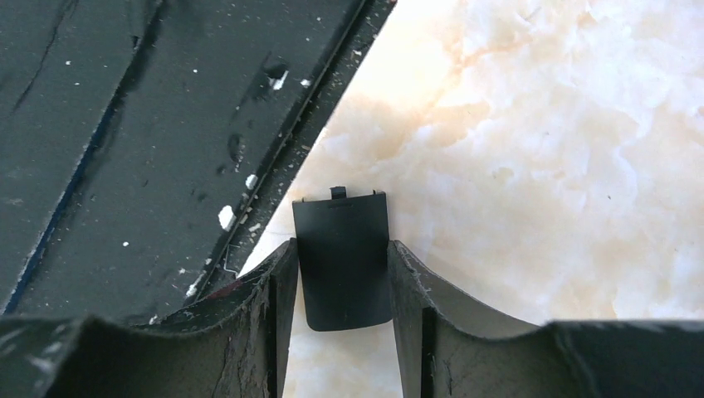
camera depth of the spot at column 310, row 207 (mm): 145
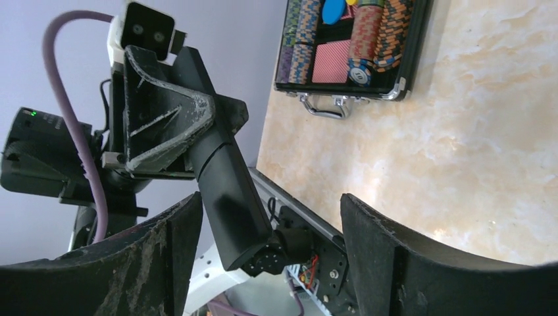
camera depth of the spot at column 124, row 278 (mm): 72
